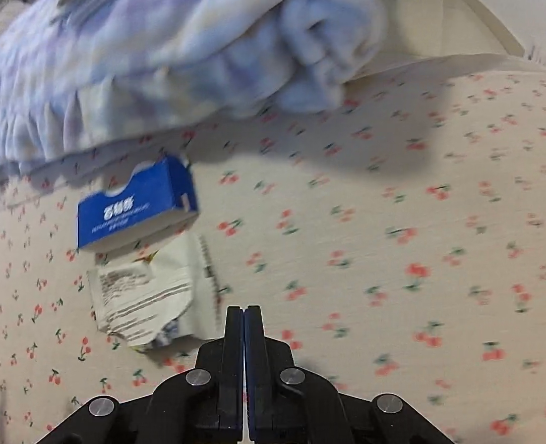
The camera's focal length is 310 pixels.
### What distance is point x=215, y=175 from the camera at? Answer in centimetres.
24.5 cm.

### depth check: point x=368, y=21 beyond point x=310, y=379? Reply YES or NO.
YES.

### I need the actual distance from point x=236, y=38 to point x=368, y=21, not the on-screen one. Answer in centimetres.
8.1 cm.

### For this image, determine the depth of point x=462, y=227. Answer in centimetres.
17.8 cm.

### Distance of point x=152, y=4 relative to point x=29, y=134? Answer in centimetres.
19.9 cm.

